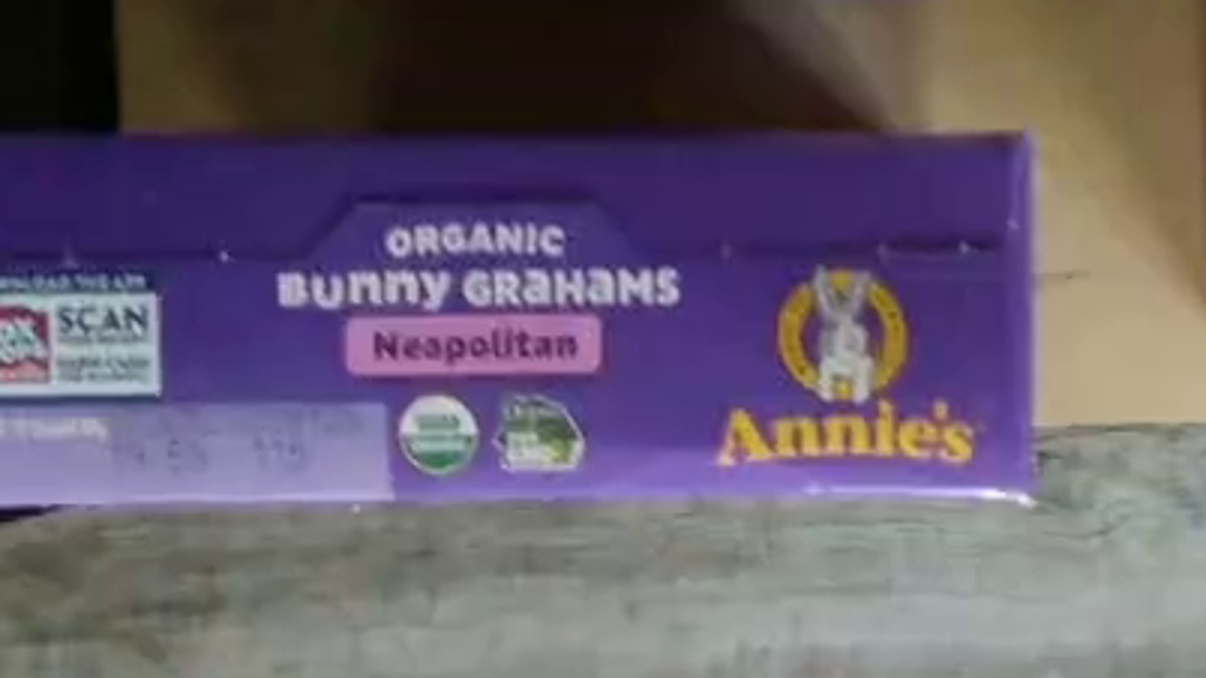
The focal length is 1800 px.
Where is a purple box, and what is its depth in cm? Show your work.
Location: (184, 319)
Edge pixels: (483, 142), (483, 499)
Size in the image = 499 − 142 = 357 px
Physical size ≈ 4.4 cm
Depth = focal length × physical size / size in the image = 1800 × 4.4 / 357 = 22.2 cm
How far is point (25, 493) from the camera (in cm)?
22.5
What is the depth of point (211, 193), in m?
0.223
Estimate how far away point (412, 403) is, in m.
0.222
